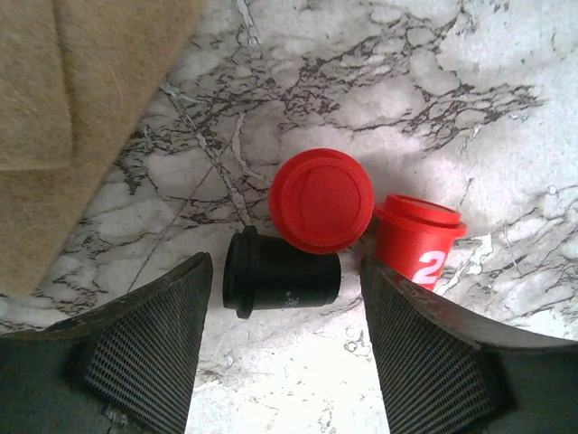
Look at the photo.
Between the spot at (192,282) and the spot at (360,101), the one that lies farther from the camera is the spot at (360,101).
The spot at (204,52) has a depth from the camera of 5.9 inches.
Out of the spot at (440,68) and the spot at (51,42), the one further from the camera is the spot at (440,68).
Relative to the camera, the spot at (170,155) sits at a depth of 6.0 inches.
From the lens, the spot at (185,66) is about 5.9 inches away.
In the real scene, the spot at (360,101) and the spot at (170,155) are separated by 3.4 inches, point to point.
